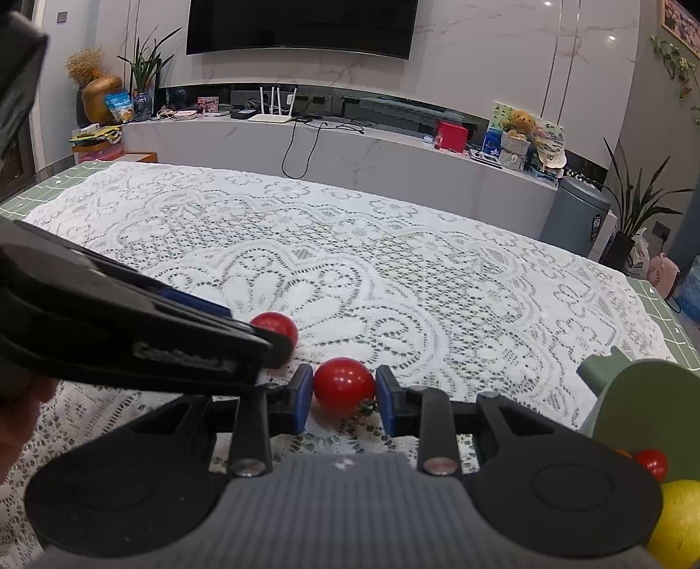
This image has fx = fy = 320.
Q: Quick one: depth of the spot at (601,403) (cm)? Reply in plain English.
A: Looking through the camera, the spot at (601,403) is about 8.5 cm away.
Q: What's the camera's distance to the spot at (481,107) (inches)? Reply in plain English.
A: The camera sees the spot at (481,107) at a depth of 52.0 in.
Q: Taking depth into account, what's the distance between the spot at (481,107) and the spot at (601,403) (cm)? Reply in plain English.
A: The Euclidean distance from the spot at (481,107) to the spot at (601,403) measures 167.0 cm.
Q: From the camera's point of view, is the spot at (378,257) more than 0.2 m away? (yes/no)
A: Yes.
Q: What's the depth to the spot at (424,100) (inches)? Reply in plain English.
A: Seen from the camera, the spot at (424,100) lies at a depth of 54.2 in.
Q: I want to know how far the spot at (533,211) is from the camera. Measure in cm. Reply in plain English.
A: In this image, the depth of the spot at (533,211) is roughly 129.7 cm.
